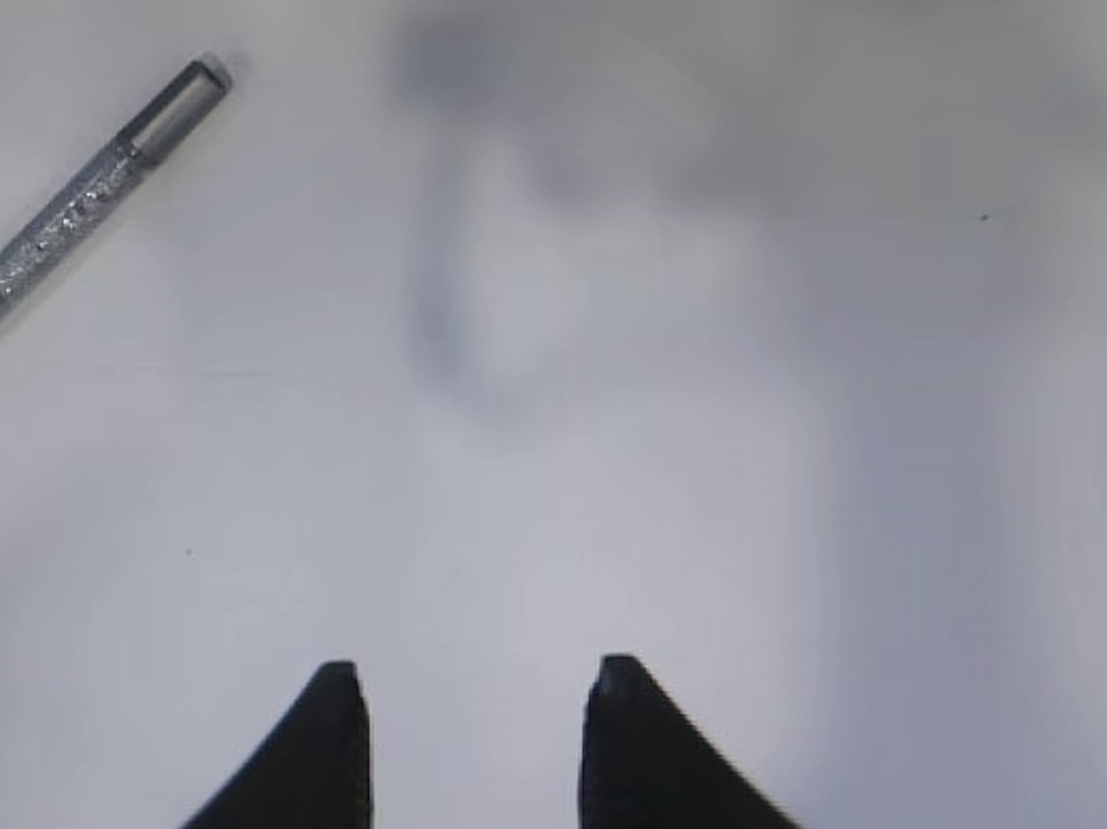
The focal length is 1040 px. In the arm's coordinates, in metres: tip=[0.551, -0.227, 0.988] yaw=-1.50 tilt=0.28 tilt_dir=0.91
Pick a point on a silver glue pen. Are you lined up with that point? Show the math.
Silver glue pen: at (183, 105)
Spot straight below the gripper: (590, 403)
Error right in the picture ≈ -0.119 m
Error up in the picture ≈ 0.084 m
Picture right, in the arm's axes = (cos(yaw), sin(yaw)) = (cos(-1.50), sin(-1.50)) = (0.071, -0.997)
Picture up, in the arm's axes = (-sin(yaw), cos(yaw)) = (0.997, 0.071)
Move = error right * picture right + error up * picture up = -0.119 * (0.071, -0.997) + 0.084 * (0.997, 0.071) = (0.075, 0.125) m
Target = tip + move = (0.551, -0.227) + (0.075, 0.125) = (0.626, -0.102) m
Distance to move = sqrt(0.075^2 + 0.125^2) = 0.146 m
Lined up (within 0.02 m)? 0.146 >= 0.02, so no
